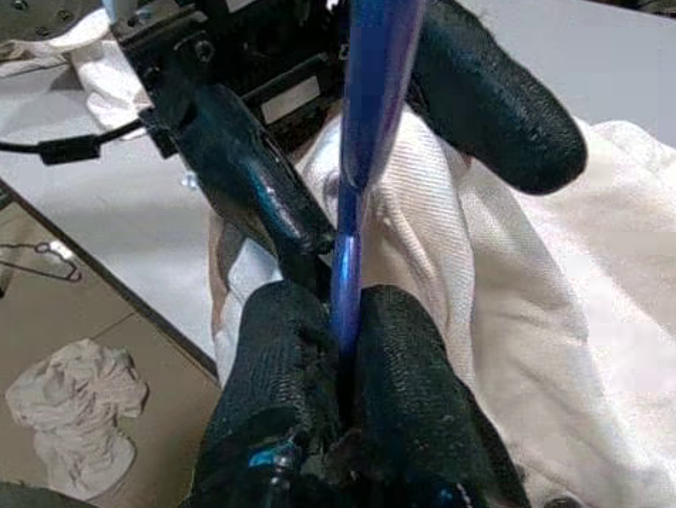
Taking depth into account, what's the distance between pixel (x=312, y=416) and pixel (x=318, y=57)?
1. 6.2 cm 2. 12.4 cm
2
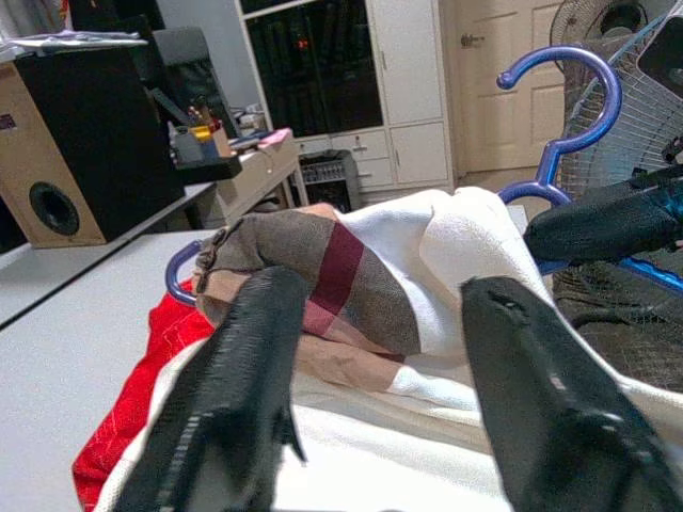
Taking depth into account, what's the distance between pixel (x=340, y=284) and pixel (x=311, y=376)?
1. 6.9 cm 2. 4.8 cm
2
